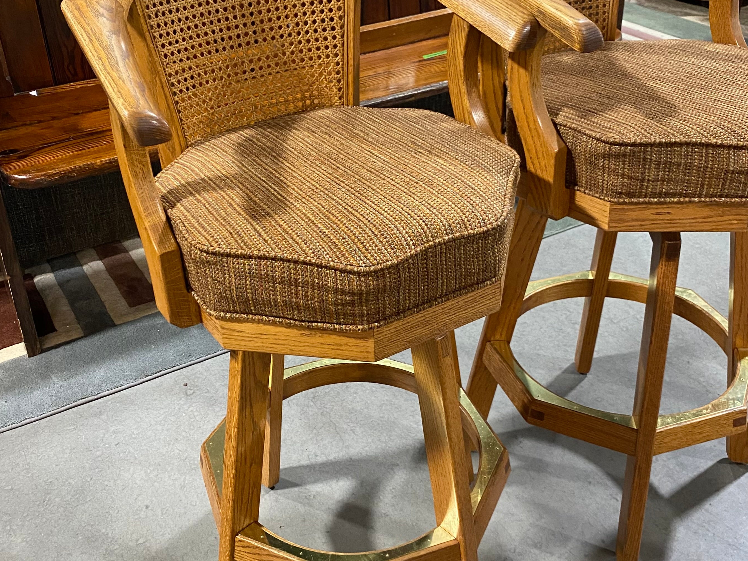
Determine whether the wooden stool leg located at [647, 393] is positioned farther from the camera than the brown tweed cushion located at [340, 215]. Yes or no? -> Yes
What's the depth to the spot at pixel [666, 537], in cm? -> 203.4cm
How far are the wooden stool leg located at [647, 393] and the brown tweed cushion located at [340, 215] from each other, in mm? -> 622mm
